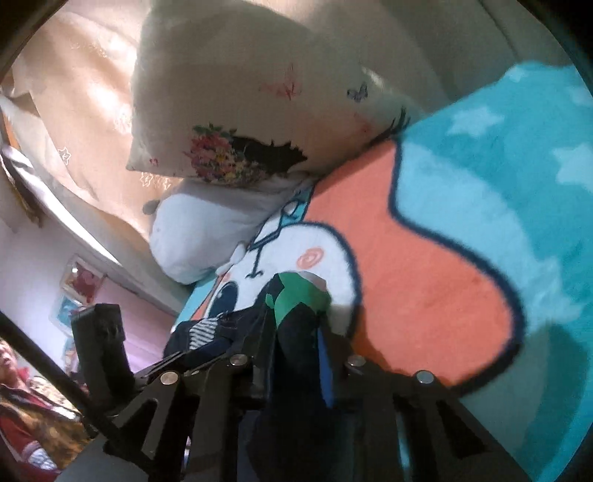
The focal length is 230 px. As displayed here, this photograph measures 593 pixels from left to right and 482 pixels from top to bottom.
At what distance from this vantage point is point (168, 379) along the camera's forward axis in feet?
0.215

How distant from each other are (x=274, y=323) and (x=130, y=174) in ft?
1.685

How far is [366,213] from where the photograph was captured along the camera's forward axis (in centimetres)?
19.2

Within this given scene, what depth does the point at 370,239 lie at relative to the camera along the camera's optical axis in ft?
0.565

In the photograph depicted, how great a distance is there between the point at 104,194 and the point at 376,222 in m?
0.561

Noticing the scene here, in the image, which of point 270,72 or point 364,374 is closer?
point 364,374

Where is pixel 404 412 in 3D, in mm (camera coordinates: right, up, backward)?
(39, -56, -60)

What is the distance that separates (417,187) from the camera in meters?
0.157

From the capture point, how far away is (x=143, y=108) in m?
0.191

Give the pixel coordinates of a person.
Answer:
(26, 408)

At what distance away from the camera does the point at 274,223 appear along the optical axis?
1.144 ft

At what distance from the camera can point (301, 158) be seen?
270 millimetres

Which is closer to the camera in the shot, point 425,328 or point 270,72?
point 425,328

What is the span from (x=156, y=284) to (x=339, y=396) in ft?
2.052

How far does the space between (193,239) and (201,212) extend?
0.055 m

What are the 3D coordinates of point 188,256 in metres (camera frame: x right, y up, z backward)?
(-0.205, -0.001, -0.412)

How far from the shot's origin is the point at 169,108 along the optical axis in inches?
7.40

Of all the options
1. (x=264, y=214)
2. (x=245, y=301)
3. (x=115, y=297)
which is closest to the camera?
(x=245, y=301)
